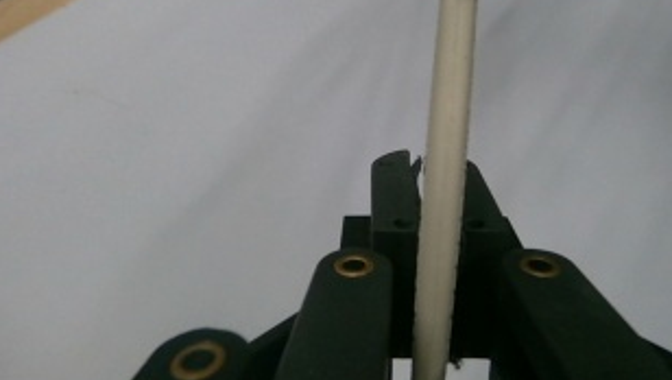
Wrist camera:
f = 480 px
1. At what distance from the camera does the surface at (129, 317) appear?
A) 44.6 centimeters
B) 7.3 centimeters
C) 24.4 centimeters
D) 13.4 centimeters
C) 24.4 centimeters
2. Depth to the surface at (341, 103), please.
A) 17.3 centimeters
B) 30.5 centimeters
B) 30.5 centimeters
3. What's the range from the camera to the surface at (188, 1)?
A) 38.0 centimeters
B) 59.4 centimeters
A) 38.0 centimeters
4. the surface at (25, 343) vs the surface at (147, 51), which is further away
A) the surface at (147, 51)
B) the surface at (25, 343)
A) the surface at (147, 51)
